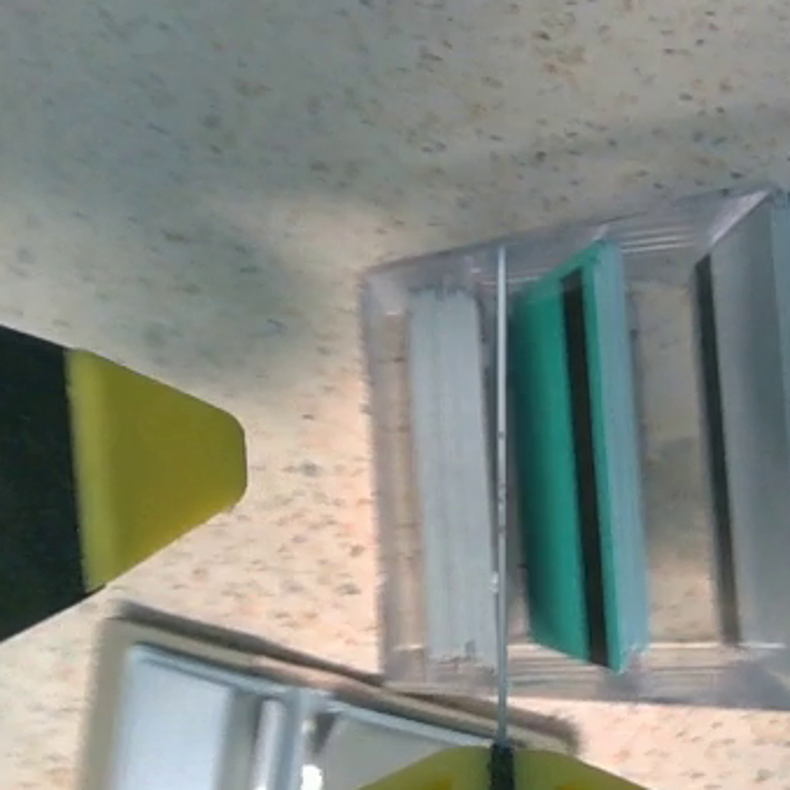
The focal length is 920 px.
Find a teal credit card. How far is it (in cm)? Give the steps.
Position in the image: (569, 369)
Opposite edges: (563, 266), (590, 659)
Size in the image = sqrt((590 - 563)^2 + (659 - 266)^2) = 394 px
True size ≈ 8.6 cm
Depth = focal length * true size / size in the image = 920 * 8.6 / 394 = 20.1 cm
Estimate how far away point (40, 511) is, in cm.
12.8
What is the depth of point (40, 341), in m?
0.13
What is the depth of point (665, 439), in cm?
24.3
